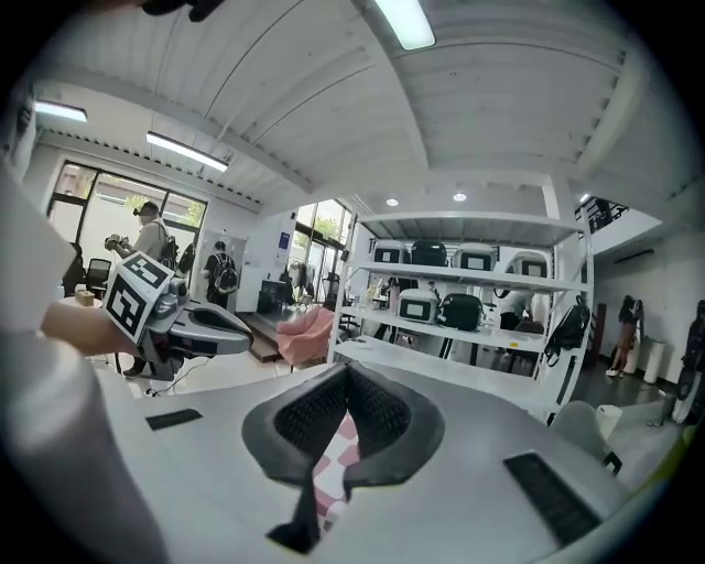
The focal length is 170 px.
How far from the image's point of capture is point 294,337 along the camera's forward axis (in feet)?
5.642

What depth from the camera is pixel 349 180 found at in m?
2.357

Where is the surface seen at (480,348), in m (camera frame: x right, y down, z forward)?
(2.915, 1.582, 2.993)

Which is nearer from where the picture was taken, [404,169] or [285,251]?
[404,169]

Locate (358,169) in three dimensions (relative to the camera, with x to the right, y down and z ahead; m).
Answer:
(0.117, -1.578, 2.154)

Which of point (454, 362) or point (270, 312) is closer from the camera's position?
point (454, 362)

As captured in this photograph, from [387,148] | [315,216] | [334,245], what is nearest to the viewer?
[387,148]

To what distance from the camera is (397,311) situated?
51.08 inches

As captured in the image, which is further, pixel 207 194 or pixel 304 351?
pixel 207 194

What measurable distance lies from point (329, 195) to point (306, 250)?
10.231 feet

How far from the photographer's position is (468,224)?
1.109 metres

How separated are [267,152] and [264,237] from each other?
2429mm

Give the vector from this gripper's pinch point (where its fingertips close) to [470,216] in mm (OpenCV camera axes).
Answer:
(866, -493, 888)

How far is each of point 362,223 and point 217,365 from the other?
2.368 m

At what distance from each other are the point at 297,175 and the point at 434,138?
2088 mm

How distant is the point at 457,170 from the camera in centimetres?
147.0

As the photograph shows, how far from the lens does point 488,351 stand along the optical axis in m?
2.807

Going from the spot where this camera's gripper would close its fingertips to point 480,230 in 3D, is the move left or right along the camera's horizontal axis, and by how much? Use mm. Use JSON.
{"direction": "right", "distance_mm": 1109}

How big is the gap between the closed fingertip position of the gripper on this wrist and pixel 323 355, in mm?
2125

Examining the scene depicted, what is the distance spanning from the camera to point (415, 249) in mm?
1360

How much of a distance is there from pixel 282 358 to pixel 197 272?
2.232m

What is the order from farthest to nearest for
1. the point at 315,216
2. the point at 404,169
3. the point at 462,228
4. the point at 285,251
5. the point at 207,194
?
1. the point at 315,216
2. the point at 285,251
3. the point at 207,194
4. the point at 404,169
5. the point at 462,228

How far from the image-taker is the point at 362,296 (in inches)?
57.16

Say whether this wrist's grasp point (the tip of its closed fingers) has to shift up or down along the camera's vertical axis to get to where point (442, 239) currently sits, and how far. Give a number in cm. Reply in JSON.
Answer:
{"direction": "up", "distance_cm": 45.6}

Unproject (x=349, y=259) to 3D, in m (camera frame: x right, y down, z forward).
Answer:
(-0.007, -0.169, 1.493)

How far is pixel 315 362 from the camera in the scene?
2.109m

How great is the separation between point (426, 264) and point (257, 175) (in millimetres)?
3108
